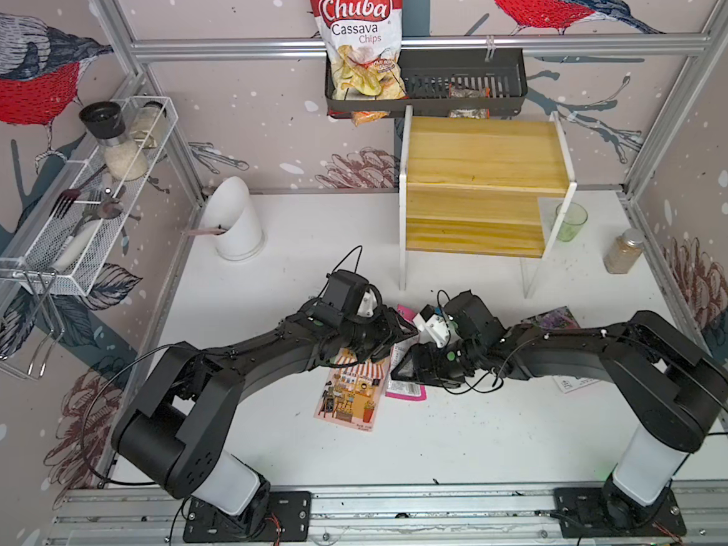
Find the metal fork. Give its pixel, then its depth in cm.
(66, 200), 71.7 cm
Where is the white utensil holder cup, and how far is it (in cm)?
(228, 204), 106.0 cm
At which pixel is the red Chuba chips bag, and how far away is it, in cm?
(358, 10), 83.0 cm
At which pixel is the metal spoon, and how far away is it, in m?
(110, 208), 0.719 m
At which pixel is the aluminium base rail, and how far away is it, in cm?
(379, 533), 73.6 cm
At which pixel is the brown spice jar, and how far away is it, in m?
(624, 252), 0.999 m
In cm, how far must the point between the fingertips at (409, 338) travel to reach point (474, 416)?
18.7
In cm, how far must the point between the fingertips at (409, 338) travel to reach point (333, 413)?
20.0
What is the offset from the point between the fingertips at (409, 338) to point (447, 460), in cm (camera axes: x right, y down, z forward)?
6.6, 20.4, -5.7
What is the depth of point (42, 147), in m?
0.76
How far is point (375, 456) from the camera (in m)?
0.82
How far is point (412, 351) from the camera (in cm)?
80.3
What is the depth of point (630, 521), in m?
0.65
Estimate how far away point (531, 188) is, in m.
0.78
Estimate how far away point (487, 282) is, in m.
1.04
